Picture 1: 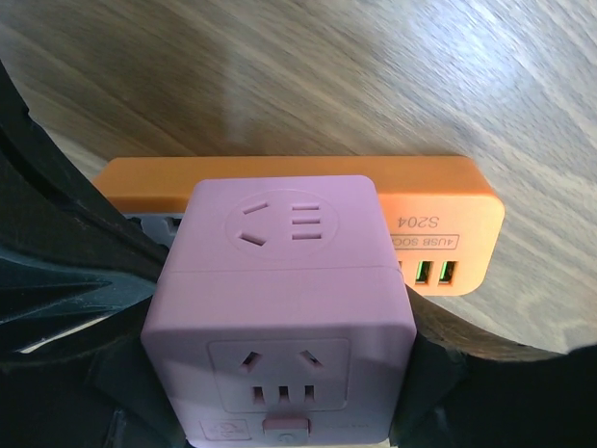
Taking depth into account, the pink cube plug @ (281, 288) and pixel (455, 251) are 84 mm apart.
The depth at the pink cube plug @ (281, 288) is 86 mm.
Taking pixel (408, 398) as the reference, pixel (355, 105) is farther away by 52 mm.
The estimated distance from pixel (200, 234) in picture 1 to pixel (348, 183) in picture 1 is 47 mm.
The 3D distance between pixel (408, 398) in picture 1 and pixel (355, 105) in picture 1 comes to 102 mm.
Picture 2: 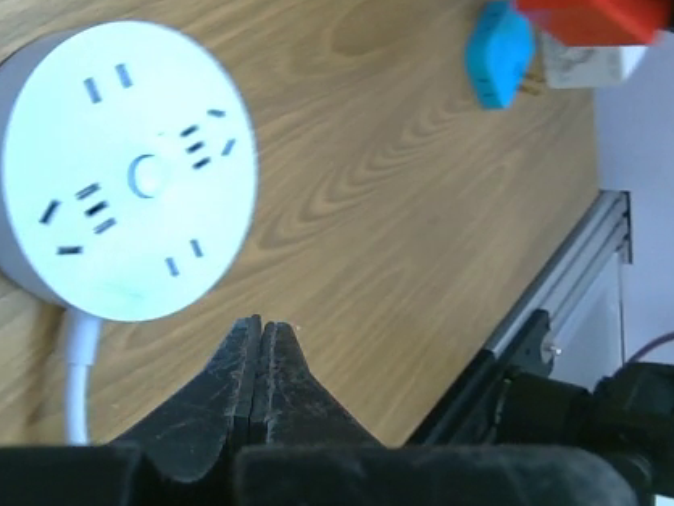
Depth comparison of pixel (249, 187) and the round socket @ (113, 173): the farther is pixel (249, 187).
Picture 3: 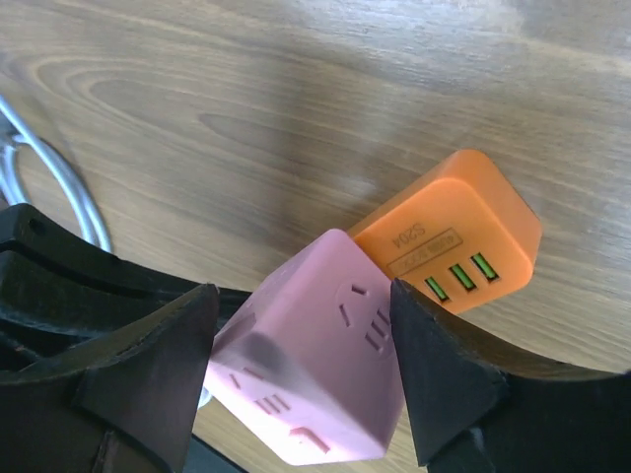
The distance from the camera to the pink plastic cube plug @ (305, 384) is 121 mm.
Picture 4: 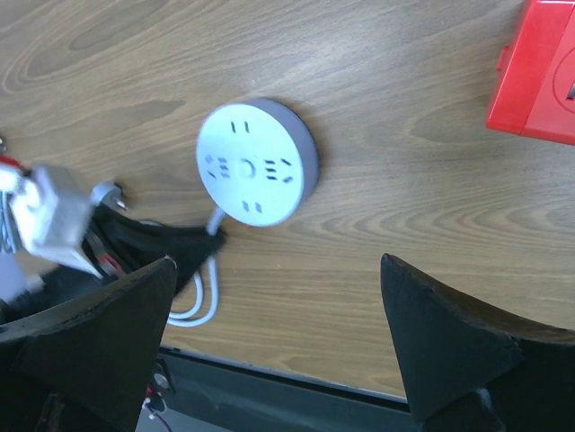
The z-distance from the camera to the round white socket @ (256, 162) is 272 mm.
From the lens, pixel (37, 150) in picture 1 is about 87 mm away.
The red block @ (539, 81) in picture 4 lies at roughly 150 mm from the camera.
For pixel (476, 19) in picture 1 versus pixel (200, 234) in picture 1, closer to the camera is pixel (200, 234) in picture 1.
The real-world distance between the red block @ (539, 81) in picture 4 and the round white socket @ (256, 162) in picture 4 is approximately 180 mm.
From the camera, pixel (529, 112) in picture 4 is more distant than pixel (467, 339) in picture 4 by 80 mm.
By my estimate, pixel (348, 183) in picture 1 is 118 mm from the camera.
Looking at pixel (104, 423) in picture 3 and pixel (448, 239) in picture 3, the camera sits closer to pixel (104, 423) in picture 3.
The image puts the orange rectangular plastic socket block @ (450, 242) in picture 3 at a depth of 136 mm.
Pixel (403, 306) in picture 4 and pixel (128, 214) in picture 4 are 393 mm apart.
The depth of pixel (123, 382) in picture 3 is 76 mm.
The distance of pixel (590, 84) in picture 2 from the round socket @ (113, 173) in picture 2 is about 427 mm.
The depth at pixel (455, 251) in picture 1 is 141 mm.
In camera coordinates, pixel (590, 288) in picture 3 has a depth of 150 mm.
